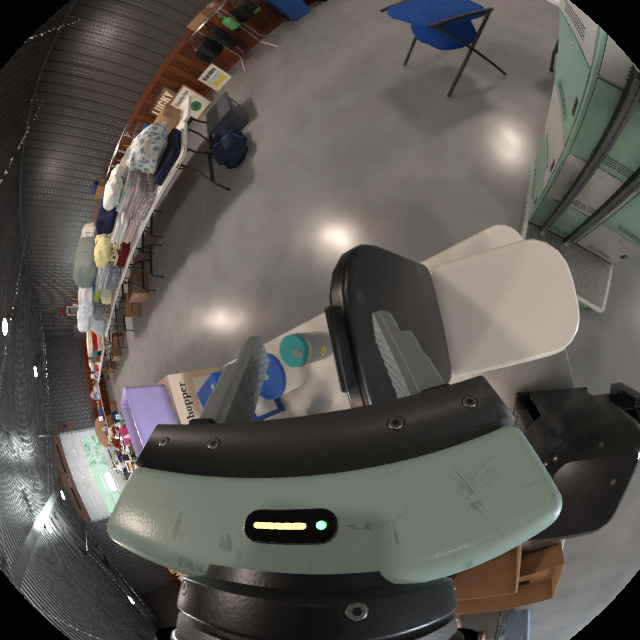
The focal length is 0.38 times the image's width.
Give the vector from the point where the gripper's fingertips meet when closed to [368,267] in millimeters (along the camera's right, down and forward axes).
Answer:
(42, -56, 49)

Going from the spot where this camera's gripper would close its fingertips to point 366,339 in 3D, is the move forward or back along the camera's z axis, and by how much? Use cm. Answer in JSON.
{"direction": "forward", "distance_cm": 2.3}

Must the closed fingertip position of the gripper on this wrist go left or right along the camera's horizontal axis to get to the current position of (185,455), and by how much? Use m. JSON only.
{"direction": "left", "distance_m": 0.038}

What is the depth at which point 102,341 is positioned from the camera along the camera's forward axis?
4.534 meters

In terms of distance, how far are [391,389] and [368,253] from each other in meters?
0.118

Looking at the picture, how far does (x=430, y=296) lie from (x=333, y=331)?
0.698ft

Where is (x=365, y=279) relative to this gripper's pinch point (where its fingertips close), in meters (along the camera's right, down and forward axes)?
(0.038, -0.044, 0.041)

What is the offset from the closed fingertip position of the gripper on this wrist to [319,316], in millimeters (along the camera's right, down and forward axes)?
(-1, -23, 667)

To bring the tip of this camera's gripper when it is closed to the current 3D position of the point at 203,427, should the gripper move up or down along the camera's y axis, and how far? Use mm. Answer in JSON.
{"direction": "down", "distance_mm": 23}

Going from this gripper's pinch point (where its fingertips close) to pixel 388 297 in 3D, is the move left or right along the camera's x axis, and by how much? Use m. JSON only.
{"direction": "right", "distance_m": 0.063}

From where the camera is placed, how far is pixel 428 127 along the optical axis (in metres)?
1.181

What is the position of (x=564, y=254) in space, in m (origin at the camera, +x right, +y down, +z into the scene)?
(1.180, -0.316, 0.725)

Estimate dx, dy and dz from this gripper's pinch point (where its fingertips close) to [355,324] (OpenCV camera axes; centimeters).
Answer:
(2.6, -0.8, 1.8)

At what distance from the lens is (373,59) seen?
130.4 cm

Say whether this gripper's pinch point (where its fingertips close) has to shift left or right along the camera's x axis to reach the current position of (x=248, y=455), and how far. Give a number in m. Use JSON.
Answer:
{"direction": "left", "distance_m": 0.017}

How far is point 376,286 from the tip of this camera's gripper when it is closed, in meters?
0.082

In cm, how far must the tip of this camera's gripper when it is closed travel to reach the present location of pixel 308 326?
69.3

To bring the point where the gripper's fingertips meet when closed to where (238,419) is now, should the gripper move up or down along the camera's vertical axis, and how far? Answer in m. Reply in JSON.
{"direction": "down", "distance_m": 0.032}

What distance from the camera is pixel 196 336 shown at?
2692mm

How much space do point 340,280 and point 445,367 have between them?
0.224 m
